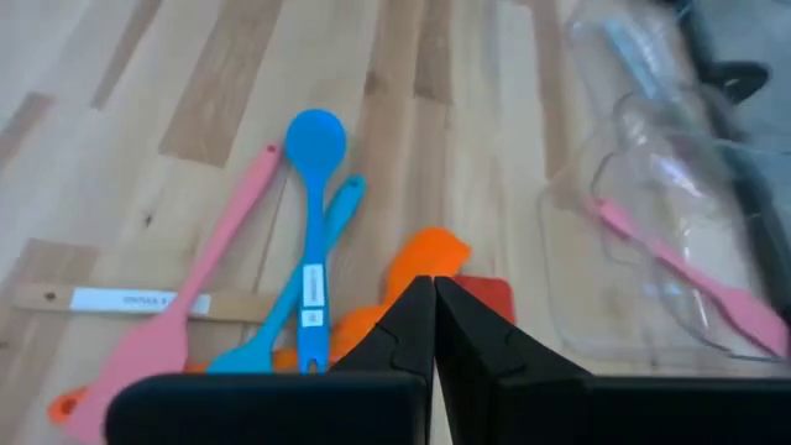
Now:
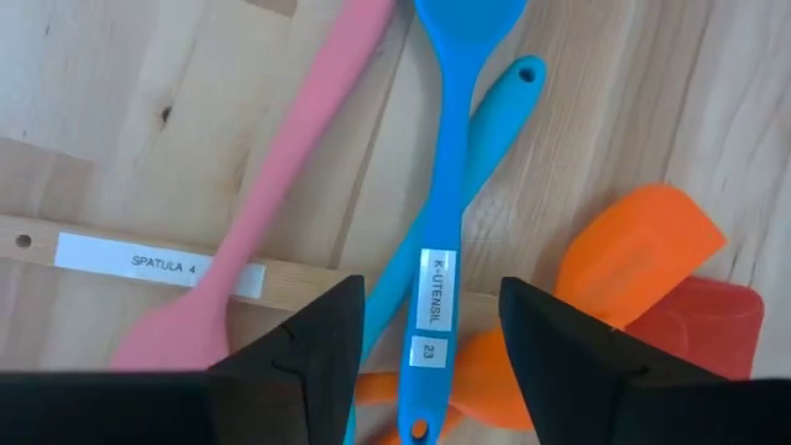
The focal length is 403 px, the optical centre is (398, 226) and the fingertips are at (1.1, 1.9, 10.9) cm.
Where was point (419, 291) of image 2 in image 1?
[304, 288]
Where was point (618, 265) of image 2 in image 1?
[417, 267]
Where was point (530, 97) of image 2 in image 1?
[358, 193]
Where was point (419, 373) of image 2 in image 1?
[309, 330]
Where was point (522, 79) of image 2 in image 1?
[352, 186]
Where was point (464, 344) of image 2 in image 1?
[336, 322]
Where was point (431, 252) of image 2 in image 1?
[308, 266]
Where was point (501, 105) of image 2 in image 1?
[341, 198]
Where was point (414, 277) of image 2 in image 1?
[301, 284]
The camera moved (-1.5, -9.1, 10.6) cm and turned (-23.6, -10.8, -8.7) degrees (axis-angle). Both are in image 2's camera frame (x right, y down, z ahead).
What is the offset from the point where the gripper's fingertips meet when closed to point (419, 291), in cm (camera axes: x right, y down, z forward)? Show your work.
In image 1: (304, 288)
Lens distortion: small
Without the rotation = (304, 288) rotated by (23.6, 10.8, 8.7) degrees = (385, 110)
Disparity in y = 110 - 291 = -181 px
Pixels from centre = 110 - 226 = -116 px
Depth = (focal length * move down - pixels from centre * move ahead) / disparity = (403 * (-9.1) - (-116) * 10.6) / (-181) = (-3667.3 - (-1229.6)) / (-181) = -2437.7 / (-181) = 13.5 cm
Right of the camera = (x - centre x) * depth / focal length = (419 - 398) * 13.5 / 403 = 0.7 cm
Down from the camera = (y - centre y) * depth / focal length = (291 - 226) * 13.5 / 403 = 2.2 cm
From the fingertips = (right, down, depth) - fingertips = (0.7, 2.2, 13.5) - (1.1, 1.9, 10.9) = (-0.4, 0.3, 2.6) cm
Between the fingers? no
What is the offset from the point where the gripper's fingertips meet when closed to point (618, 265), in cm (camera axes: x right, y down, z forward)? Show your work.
In image 1: (417, 267)
Lens distortion: small
Without the rotation = (417, 267) rotated by (23.6, 10.8, 8.7) degrees = (505, 105)
Disparity in y = 105 - 265 = -160 px
Pixels from centre = 105 - 226 = -121 px
Depth = (focal length * move down - pixels from centre * move ahead) / disparity = (403 * (-9.1) - (-121) * 10.6) / (-160) = (-3667.3 - (-1282.6)) / (-160) = -2384.7 / (-160) = 14.9 cm
Right of the camera = (x - centre x) * depth / focal length = (618 - 398) * 14.9 / 403 = 8.1 cm
Down from the camera = (y - centre y) * depth / focal length = (265 - 226) * 14.9 / 403 = 1.4 cm
From the fingertips = (right, down, depth) - fingertips = (8.1, 1.4, 14.9) - (1.1, 1.9, 10.9) = (7.0, -0.5, 4.0) cm
Between the fingers? no
